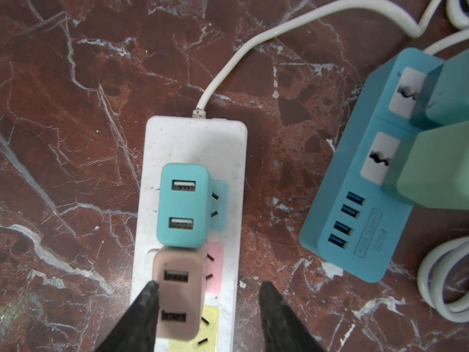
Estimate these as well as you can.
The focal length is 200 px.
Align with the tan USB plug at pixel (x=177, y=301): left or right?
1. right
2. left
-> 2
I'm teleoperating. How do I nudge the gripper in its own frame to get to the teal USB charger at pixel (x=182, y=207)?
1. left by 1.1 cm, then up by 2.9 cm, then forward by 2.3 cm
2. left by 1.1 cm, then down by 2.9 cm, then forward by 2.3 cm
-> 1
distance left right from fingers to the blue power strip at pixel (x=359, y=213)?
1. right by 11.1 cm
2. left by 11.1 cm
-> 1
